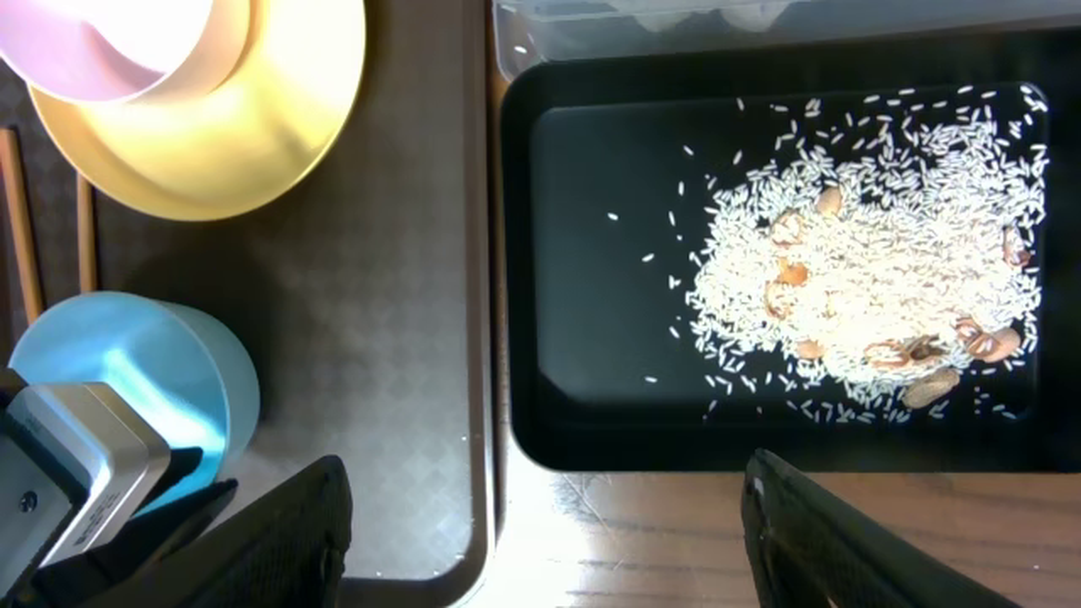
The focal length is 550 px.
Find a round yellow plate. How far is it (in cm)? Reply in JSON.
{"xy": [196, 159], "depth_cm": 29.7}
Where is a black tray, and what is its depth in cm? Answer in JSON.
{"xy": [598, 115], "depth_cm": 27.9}
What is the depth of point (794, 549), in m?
0.081
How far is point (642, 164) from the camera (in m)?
0.279
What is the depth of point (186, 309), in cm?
28.2
